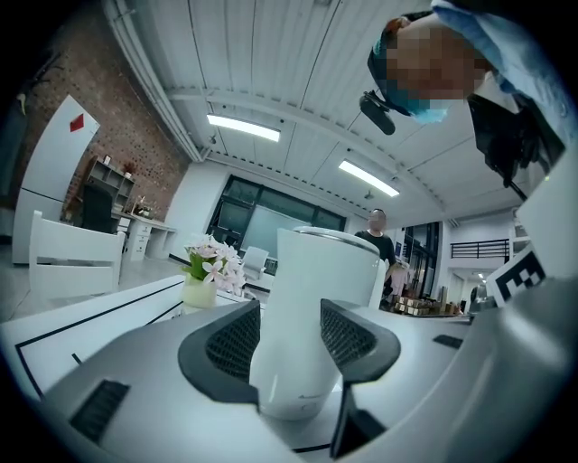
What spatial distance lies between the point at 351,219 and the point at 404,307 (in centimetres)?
273.0

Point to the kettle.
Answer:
[311, 316]

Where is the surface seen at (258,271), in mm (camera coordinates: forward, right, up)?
(2303, -572, -695)

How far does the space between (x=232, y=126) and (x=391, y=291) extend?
522.4cm

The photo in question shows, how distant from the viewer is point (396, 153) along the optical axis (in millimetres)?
1574

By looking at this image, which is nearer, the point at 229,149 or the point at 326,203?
the point at 229,149

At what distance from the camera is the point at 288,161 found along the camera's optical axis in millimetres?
2726

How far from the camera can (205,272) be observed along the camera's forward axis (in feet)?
1.049

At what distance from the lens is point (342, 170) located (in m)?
2.463

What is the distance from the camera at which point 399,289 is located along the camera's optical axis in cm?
325.5

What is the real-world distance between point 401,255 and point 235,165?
5.743 meters

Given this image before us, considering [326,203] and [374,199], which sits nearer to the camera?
[374,199]

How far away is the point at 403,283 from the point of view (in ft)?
10.822

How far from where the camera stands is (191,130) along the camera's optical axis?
87.45 inches

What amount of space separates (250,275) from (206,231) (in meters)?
1.756

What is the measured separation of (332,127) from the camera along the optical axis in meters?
1.517

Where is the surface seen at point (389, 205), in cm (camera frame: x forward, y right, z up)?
(293.8, 246.0, 66.5)

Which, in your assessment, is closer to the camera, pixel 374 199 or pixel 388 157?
pixel 388 157
